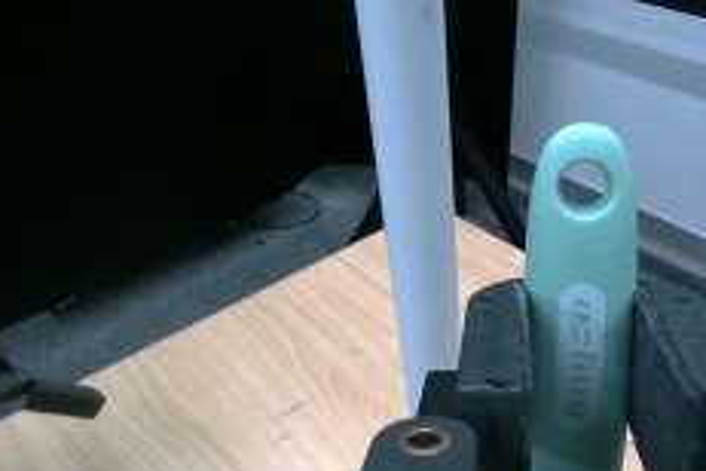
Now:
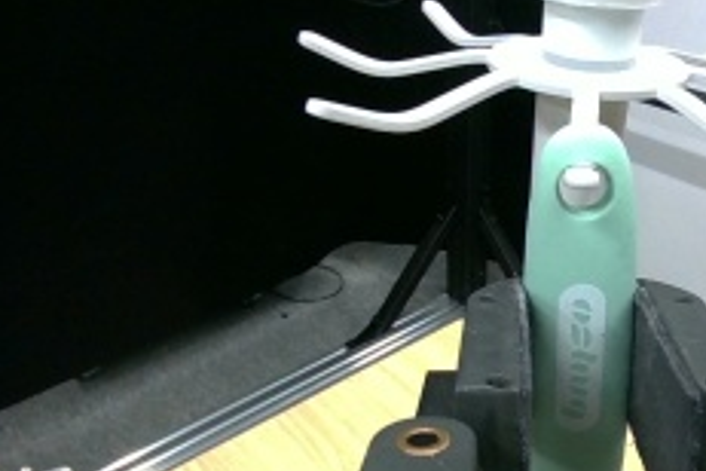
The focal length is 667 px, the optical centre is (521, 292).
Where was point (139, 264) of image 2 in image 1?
[102, 190]
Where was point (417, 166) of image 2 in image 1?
hidden
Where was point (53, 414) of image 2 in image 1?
[30, 346]
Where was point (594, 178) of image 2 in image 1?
moved
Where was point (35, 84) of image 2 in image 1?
out of view
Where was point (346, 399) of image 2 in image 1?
[302, 289]
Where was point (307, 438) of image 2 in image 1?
[261, 328]
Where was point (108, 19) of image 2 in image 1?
out of view
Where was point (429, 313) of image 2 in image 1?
hidden
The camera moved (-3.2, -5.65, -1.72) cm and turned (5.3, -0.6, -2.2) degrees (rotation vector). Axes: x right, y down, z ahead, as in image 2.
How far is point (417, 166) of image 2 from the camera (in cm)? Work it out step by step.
Match in image 1: hidden, so can't triangulate
Estimated depth ~ 187.0 cm
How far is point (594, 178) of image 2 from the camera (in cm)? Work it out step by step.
Match in image 1: it moved, so can't triangulate
Estimated depth ~ 9.3 cm
